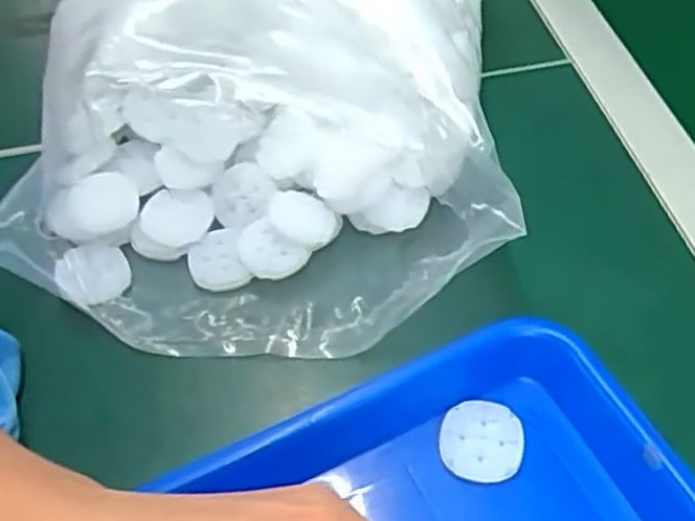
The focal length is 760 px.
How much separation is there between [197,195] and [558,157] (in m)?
0.206

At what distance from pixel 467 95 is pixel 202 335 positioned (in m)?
0.194

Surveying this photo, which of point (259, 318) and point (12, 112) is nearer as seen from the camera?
point (259, 318)

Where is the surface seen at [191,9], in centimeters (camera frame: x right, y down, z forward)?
(-6.9, -11.1, 34.6)

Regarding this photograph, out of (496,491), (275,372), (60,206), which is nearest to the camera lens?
(496,491)

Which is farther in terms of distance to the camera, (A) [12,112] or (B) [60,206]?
(A) [12,112]

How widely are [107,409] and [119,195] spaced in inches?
4.43

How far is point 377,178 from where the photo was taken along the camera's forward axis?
0.399m

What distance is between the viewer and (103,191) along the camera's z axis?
410 millimetres

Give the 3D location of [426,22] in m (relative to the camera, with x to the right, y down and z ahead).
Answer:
(0.044, -0.130, 0.422)

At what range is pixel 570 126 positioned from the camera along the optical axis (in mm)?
454

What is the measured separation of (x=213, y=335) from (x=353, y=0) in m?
0.192

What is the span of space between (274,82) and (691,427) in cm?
25.0

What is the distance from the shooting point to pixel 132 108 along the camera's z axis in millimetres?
420

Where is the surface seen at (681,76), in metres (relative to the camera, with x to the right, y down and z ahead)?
(0.493, -0.270, 1.111)

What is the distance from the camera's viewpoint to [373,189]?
399 millimetres

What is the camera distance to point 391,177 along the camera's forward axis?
0.402 metres

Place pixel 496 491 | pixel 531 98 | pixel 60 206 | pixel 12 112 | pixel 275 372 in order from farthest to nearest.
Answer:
pixel 12 112 > pixel 531 98 > pixel 60 206 > pixel 275 372 > pixel 496 491

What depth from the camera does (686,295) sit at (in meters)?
0.373

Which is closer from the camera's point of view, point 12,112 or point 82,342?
point 82,342

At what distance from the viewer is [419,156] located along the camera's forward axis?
1.302 ft

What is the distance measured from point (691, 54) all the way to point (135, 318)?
3.187 ft

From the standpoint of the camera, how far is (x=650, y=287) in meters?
0.383
